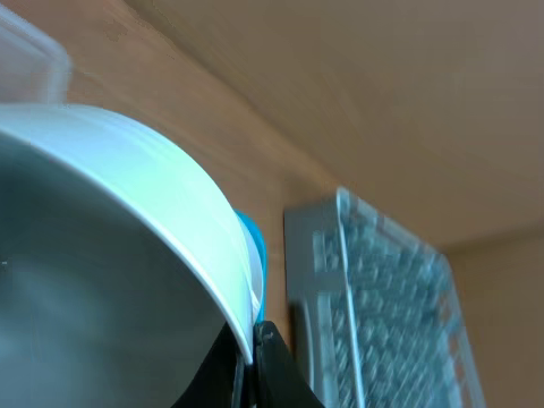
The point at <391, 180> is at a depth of 87.5 cm.
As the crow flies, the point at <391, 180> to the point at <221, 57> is 49.1 cm.
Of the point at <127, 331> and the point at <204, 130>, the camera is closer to the point at <127, 331>.
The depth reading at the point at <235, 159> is 58.7 cm.
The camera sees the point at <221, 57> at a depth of 59.4 cm.
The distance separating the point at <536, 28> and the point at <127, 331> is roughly 66.7 cm.
